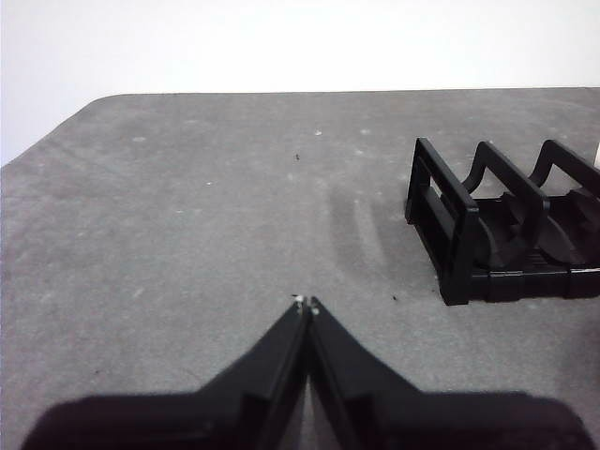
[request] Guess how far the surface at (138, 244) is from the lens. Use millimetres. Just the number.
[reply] 357
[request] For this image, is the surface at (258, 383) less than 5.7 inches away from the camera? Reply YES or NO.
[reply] YES.
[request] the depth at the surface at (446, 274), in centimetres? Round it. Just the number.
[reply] 29
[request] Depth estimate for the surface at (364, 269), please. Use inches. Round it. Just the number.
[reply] 13
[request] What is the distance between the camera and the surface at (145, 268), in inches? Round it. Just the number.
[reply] 13
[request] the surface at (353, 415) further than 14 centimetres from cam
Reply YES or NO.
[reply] NO.
